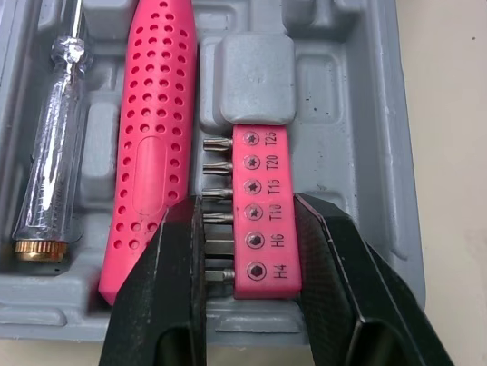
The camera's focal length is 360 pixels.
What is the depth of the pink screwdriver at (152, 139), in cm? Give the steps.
True size ≈ 2.1 cm
Endpoints: (119, 135), (189, 144)
Size in the image = sqrt((189 - 119)^2 + (144 - 135)^2) = 71 px
Distance = focal length * true size / size in the image = 360 * 2.1 / 71 = 10.6 cm
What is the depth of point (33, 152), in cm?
10.8
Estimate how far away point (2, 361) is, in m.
0.107
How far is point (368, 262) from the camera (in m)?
0.066
